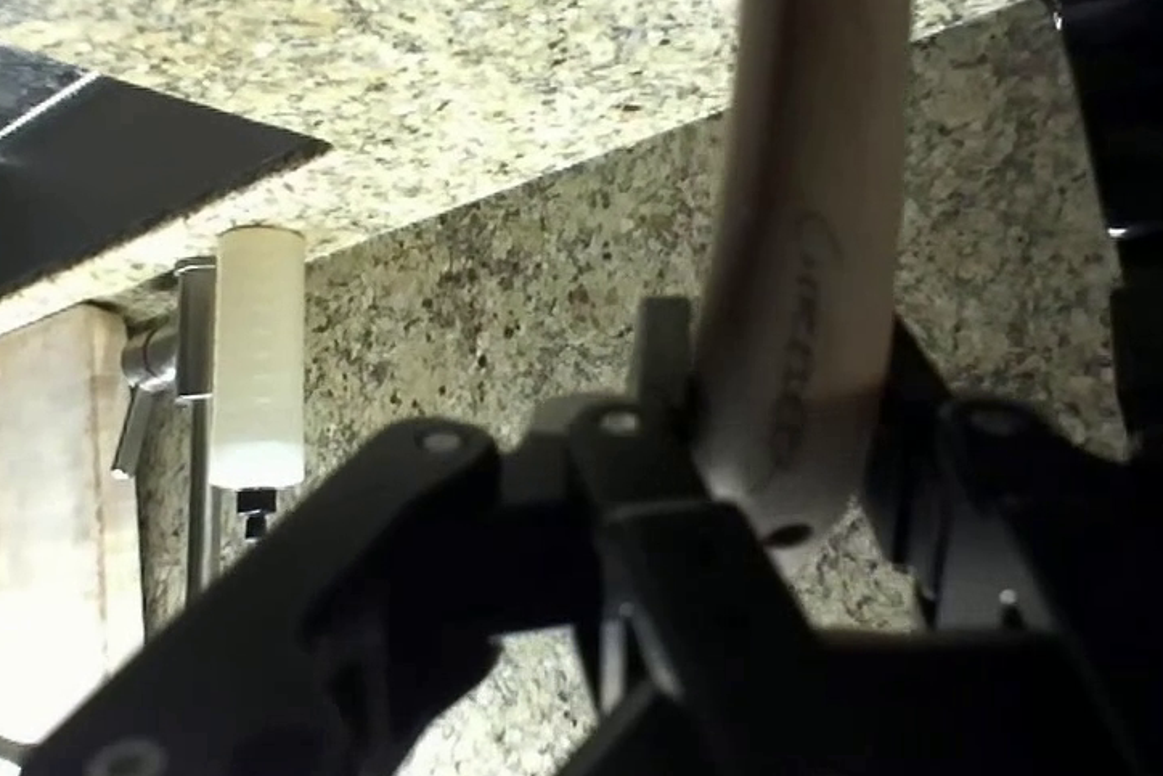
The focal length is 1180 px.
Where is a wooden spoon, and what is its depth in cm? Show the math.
Position in the image: (826, 82)
Opposite edges: (733, 100), (903, 112)
Size in the image = √((903 - 733)² + (112 - 100)²) = 170 px
Physical size ≈ 2.0 cm
Depth = focal length · physical size / size in the image = 1180 · 2.0 / 170 = 13.9 cm
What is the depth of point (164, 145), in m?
0.858
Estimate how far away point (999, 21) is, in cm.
57.2
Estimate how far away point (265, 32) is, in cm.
56.0
